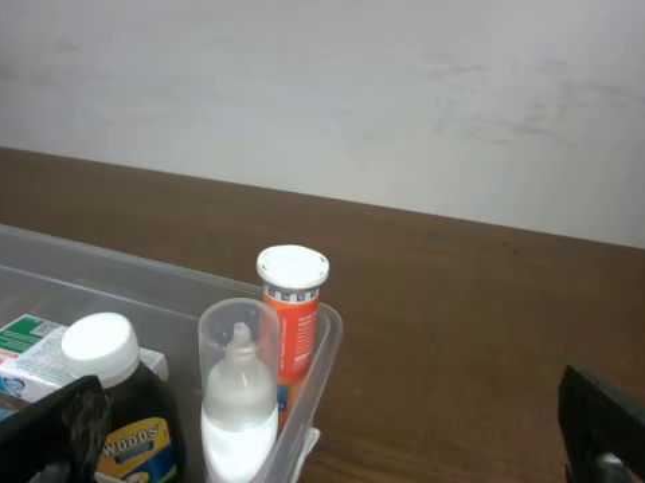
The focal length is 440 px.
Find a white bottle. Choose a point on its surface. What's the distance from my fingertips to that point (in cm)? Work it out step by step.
Where the fingertips would meet: pixel (314, 399), depth ≈ 9.5 cm
White bottle: pixel (241, 393), depth ≈ 16.5 cm
Ahead = object depth - fingertip depth = 16.5 - 9.5 = 7.0 cm
Right of the fingertips ≈ -2.8 cm
Down from the fingertips ≈ 2.4 cm
Distance = √(ahead² + right² + down²) = √(7.0² + (-2.8)² + 2.4²) = 7.9 cm
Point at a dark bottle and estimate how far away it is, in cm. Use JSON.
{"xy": [141, 458], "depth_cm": 21.2}
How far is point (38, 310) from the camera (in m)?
0.337
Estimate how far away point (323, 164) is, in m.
0.620
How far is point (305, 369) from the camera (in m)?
0.225
